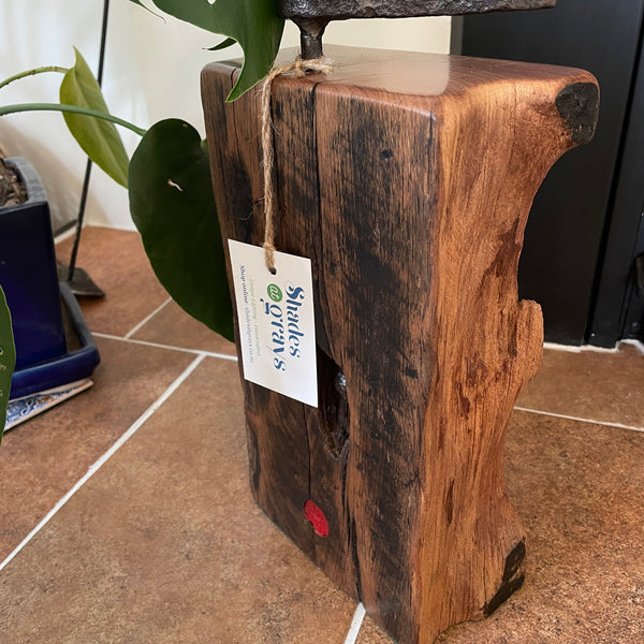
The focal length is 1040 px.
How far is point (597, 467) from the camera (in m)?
0.752
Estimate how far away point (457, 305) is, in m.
0.540
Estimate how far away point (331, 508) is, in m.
0.647
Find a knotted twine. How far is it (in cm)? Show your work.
Location: (269, 146)
Opposite edges: (269, 271), (297, 58)
Apparent size = √((297 - 269)² + (271 - 58)²) = 215 px
Actual size ≈ 11.5 cm
Depth = focal length · actual size / apparent size = 1040 · 11.5 / 215 = 55.6 cm
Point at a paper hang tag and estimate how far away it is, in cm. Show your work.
Location: (276, 321)
Opposite edges: (257, 246), (295, 398)
Apparent size = √((295 - 257)² + (398 - 246)²) = 157 px
Actual size ≈ 9.3 cm
Depth = focal length · actual size / apparent size = 1040 · 9.3 / 157 = 61.6 cm
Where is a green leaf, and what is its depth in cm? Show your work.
Location: (180, 222)
Opposite edges: (155, 123), (213, 330)
Apparent size = √((213 - 155)² + (330 - 123)²) = 215 px
Actual size ≈ 13.9 cm
Depth = focal length · actual size / apparent size = 1040 · 13.9 / 215 = 67.2 cm
